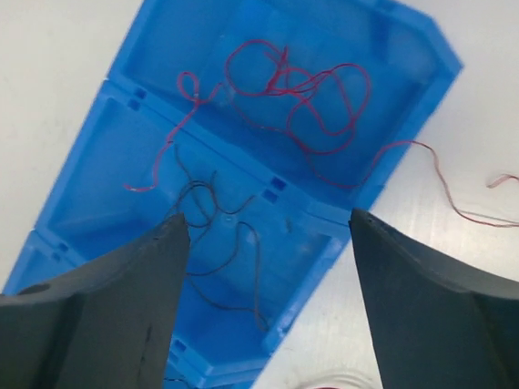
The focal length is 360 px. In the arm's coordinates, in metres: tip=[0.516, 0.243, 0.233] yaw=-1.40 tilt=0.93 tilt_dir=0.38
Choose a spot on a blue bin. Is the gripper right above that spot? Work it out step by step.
Blue bin: pixel (211, 1)
Going straight down, the gripper lands at: (311, 203)
Error right in the image ≈ -0.102 m
Error up in the image ≈ 0.184 m
Image right, in the arm's axes = (cos(yaw), sin(yaw)) = (cos(-1.40), sin(-1.40)) = (0.170, -0.985)
Image up, in the arm's axes = (-sin(yaw), cos(yaw)) = (0.985, 0.170)
Move = error right × image right + error up × image up = -0.102 × (0.170, -0.985) + 0.184 × (0.985, 0.170) = (0.164, 0.132) m
Goal = tip + move = (0.516, 0.243) + (0.164, 0.132) = (0.680, 0.375) m
Distance to move = √(0.164² + 0.132²) = 0.211 m
Lined up (within 0.02 m)? 0.211 ≥ 0.02, so no
